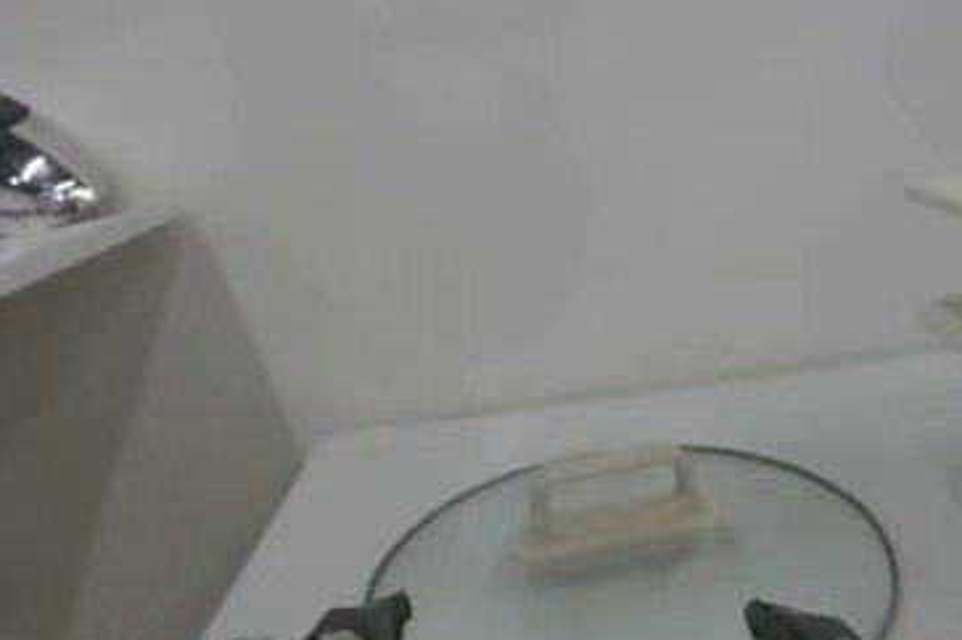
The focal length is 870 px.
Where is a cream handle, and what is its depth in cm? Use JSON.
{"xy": [572, 532], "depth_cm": 46.1}
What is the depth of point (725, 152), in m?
0.636
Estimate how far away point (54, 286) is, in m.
0.678
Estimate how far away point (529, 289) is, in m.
0.678
